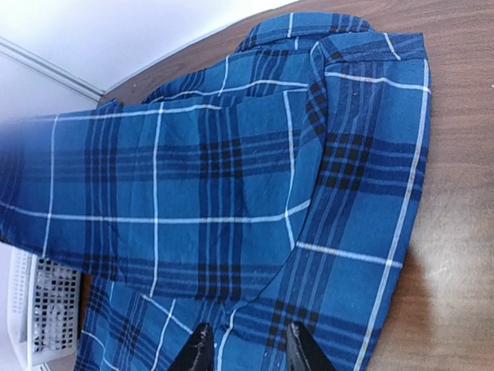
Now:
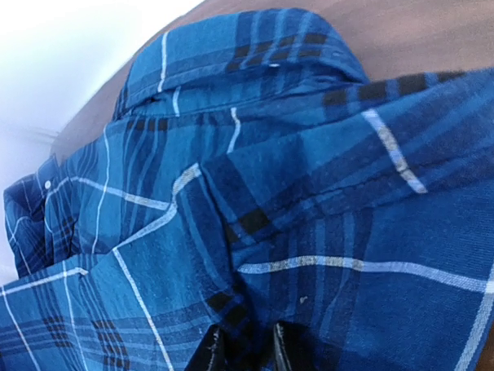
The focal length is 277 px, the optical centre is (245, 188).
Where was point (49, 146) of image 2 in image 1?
[92, 102]
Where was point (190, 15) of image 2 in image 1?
[279, 9]
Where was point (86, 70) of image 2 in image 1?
[171, 34]
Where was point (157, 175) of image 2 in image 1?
[280, 69]
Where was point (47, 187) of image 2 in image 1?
hidden
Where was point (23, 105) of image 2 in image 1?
[90, 55]
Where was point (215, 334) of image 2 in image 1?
on the gripper
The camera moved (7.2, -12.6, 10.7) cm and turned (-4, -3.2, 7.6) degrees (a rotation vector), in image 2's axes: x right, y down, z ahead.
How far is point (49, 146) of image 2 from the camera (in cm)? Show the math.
In image 1: (92, 102)
Lens distortion: too large to triangulate
Estimated depth: about 57.0 cm
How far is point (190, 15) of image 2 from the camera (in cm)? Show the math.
In image 1: (279, 9)
Lens distortion: too large to triangulate
Estimated depth: about 18.3 cm
